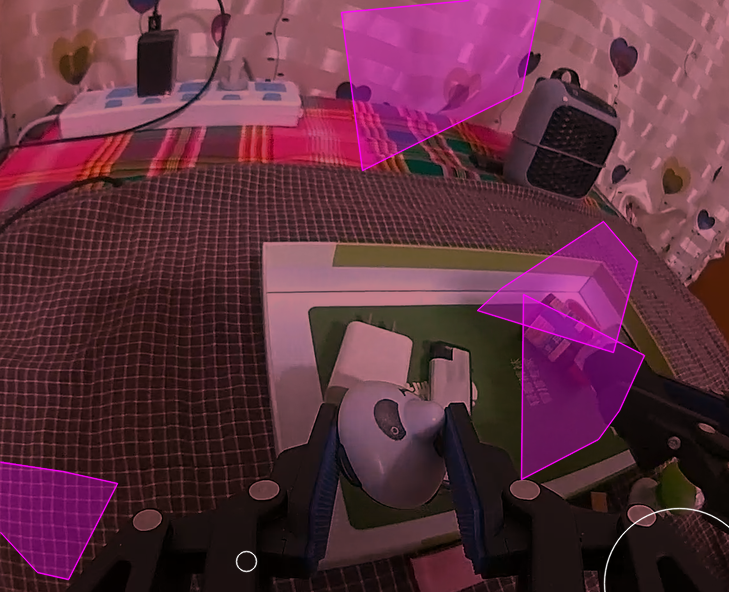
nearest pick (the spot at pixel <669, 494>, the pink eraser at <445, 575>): pink eraser at <445, 575>
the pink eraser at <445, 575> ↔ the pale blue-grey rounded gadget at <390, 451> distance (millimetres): 66
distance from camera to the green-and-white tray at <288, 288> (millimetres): 210
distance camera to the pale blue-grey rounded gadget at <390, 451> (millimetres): 100
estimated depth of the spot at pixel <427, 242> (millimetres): 281
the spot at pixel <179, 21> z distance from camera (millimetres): 330
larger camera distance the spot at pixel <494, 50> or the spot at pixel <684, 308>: spot at pixel <494, 50>
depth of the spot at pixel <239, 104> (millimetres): 336
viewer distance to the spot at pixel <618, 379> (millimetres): 137
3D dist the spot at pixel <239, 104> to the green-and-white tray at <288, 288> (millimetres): 235
